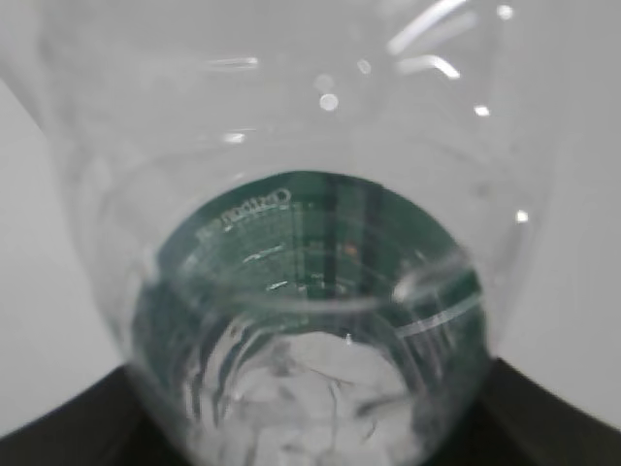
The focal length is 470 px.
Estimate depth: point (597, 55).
The z-distance from the camera to point (597, 55) is 11.9 inches.
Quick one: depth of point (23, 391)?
The scene depth at point (23, 391) is 11.8 inches.
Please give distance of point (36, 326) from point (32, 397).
A straight line from point (36, 326) to point (32, 397) would be 1.8 inches long.
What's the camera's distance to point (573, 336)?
The distance from the camera to point (573, 336) comes out to 12.3 inches.
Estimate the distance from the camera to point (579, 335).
Point (579, 335) sits 12.3 inches from the camera.
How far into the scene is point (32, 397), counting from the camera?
From the look of it, point (32, 397) is 11.9 inches from the camera.
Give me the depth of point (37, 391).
The distance between the lens and point (37, 391) is 12.0 inches.
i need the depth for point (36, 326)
The estimated depth of point (36, 326) from the camera is 12.6 inches.
